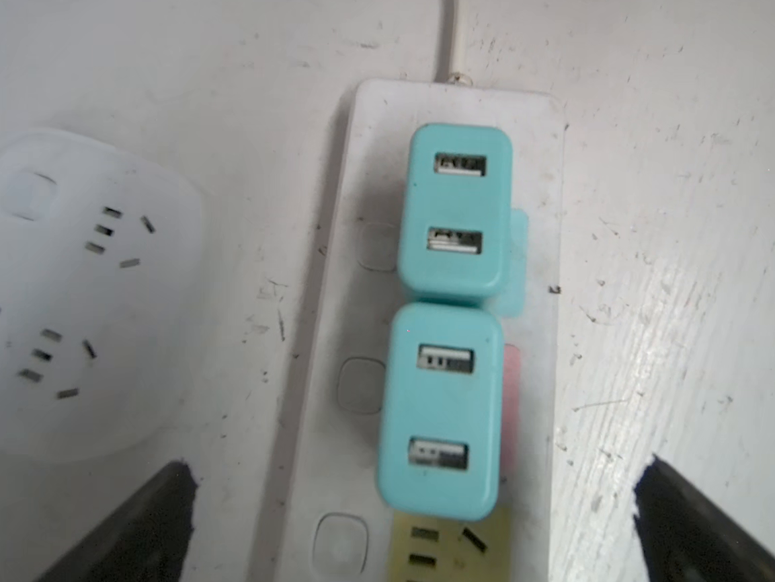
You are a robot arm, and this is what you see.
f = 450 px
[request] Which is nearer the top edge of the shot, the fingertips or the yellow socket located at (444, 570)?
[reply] the fingertips
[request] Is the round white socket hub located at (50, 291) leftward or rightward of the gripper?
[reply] left
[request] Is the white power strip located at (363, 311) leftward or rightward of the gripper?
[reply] left
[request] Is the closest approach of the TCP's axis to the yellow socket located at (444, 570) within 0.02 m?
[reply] no
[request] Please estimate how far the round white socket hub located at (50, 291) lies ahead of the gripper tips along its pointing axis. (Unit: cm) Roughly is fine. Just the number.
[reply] 7
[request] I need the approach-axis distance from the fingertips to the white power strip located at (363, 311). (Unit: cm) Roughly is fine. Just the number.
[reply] 6
